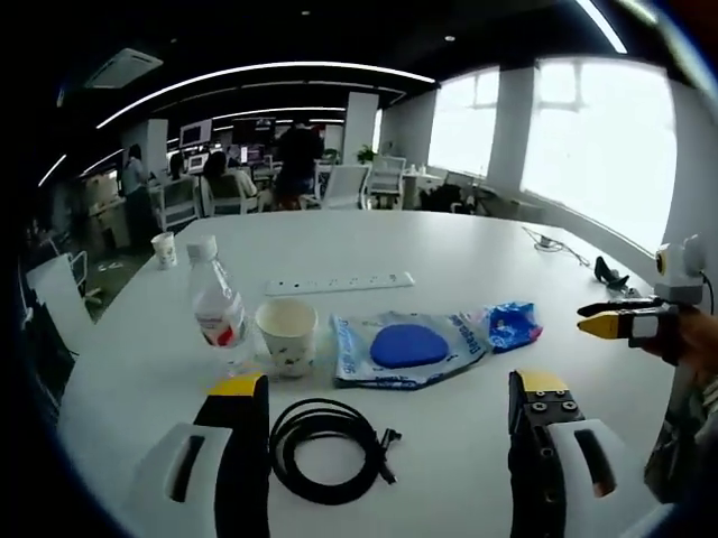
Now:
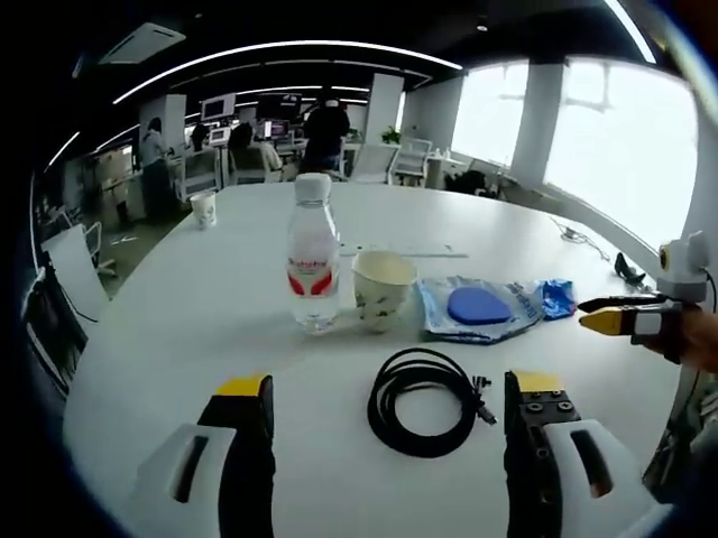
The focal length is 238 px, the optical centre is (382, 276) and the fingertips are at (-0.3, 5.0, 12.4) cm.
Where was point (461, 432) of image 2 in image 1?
[363, 482]
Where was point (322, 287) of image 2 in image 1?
[226, 339]
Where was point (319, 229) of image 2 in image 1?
[212, 288]
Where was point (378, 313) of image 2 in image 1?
[285, 361]
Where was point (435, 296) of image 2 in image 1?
[358, 337]
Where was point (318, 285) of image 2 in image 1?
[221, 337]
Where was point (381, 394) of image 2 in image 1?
[285, 441]
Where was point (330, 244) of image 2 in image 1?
[223, 301]
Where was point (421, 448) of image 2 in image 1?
[323, 496]
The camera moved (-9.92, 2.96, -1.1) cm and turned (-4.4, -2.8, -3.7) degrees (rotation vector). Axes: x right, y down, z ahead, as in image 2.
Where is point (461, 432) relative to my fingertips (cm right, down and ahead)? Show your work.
Match in image 1: (363, 482)
Lens distortion: too large to triangulate
Depth: about 17.9 cm
Right of the camera: about 7.4 cm
Down from the camera: about 14.6 cm
Offset = (right, down, depth) - fingertips = (7.4, 14.6, 17.9) - (-0.3, 5.0, 12.4) = (7.7, 9.6, 5.5) cm
Is that point where the fingertips would close? no
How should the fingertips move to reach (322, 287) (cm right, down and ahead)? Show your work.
Match in image 1: (226, 339)
Lens distortion: too large to triangulate
Depth: about 22.9 cm
Right of the camera = (x - centre x) * depth / focal length = (322 - 382) * 22.9 / 238 = -5.8 cm
Down from the camera = (y - centre y) * depth / focal length = (287 - 276) * 22.9 / 238 = 1.1 cm
Offset = (right, down, depth) - fingertips = (-5.8, 1.1, 22.9) - (-0.3, 5.0, 12.4) = (-5.5, -3.9, 10.5) cm
Is that point where the fingertips would close? no
